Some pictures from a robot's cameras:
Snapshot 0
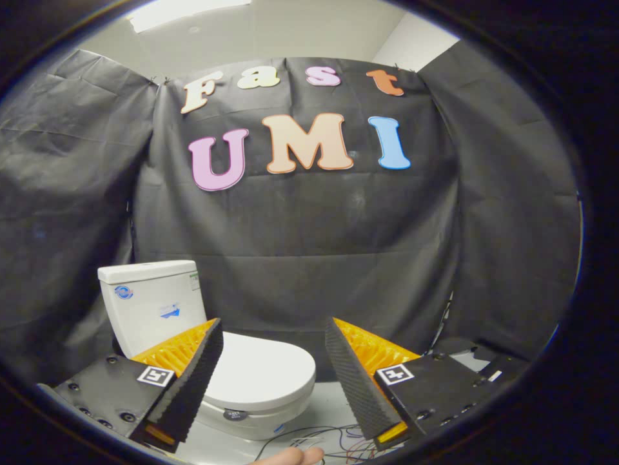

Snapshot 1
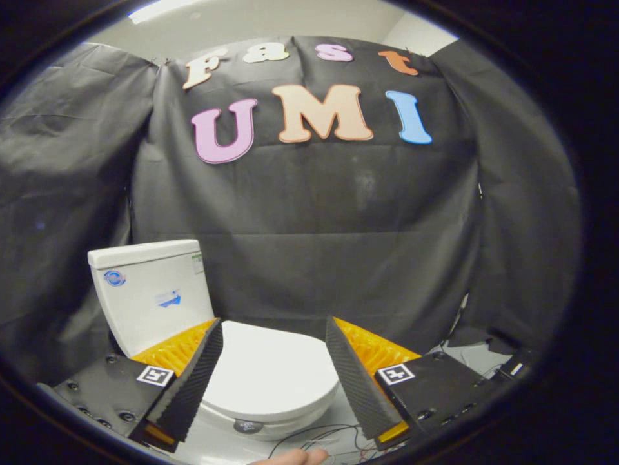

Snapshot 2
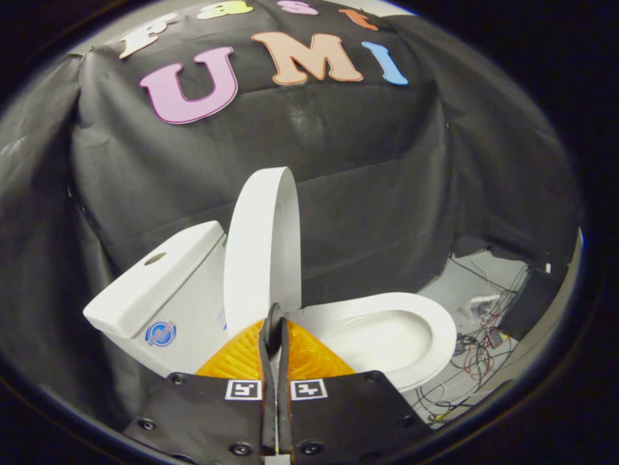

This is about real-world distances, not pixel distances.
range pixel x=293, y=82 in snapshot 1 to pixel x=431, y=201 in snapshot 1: 29.8 inches
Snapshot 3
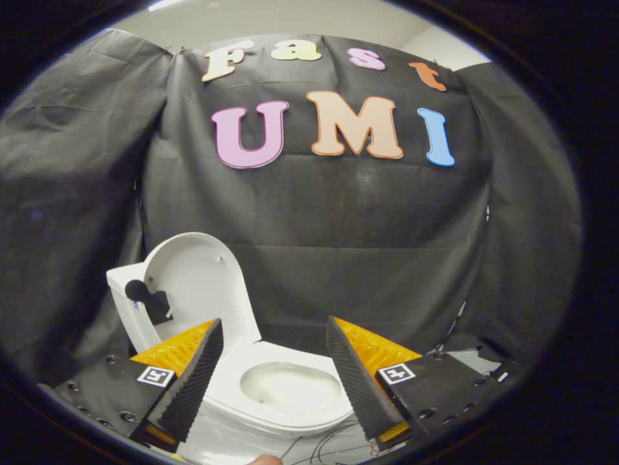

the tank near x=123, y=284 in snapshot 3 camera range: 10.4 inches
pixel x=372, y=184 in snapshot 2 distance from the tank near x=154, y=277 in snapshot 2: 27.8 inches
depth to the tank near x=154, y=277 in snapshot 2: 8.3 inches
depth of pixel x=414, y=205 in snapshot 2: 31.6 inches
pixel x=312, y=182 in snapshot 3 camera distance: 28.0 inches
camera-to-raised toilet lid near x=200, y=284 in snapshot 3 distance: 18.1 inches
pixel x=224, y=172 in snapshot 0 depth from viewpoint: 32.0 inches
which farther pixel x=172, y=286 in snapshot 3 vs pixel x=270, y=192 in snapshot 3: pixel x=270, y=192 in snapshot 3
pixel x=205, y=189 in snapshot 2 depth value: 21.8 inches
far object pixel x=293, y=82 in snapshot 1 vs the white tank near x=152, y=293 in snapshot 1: pixel x=293, y=82 in snapshot 1
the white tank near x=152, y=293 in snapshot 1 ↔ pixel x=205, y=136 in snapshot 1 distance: 28.0 inches
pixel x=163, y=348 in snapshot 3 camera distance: 3.1 inches
